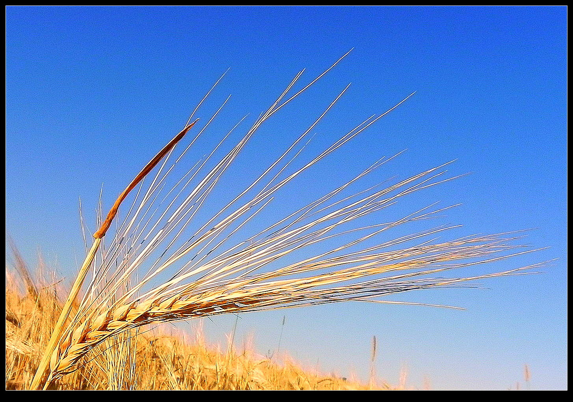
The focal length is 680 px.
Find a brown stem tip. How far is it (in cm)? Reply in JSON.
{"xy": [138, 179], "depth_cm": 24.4}
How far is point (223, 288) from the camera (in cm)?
24.0
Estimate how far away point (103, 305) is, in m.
0.252
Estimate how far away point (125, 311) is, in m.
0.244
